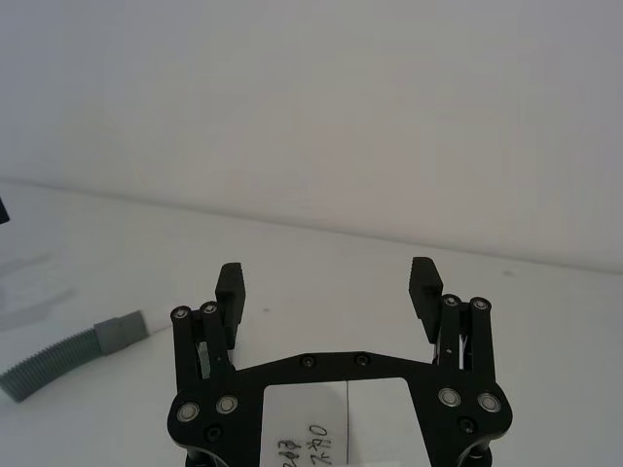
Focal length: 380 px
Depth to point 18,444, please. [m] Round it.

Estimated at 0.25 m.

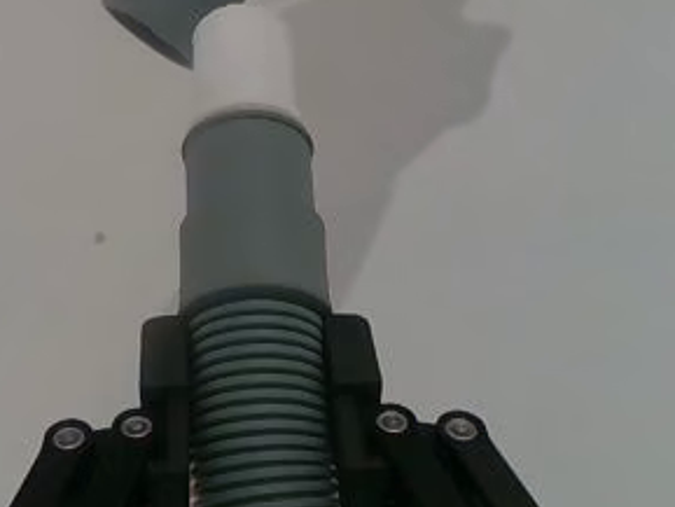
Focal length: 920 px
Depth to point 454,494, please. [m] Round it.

Estimated at 0.12 m.

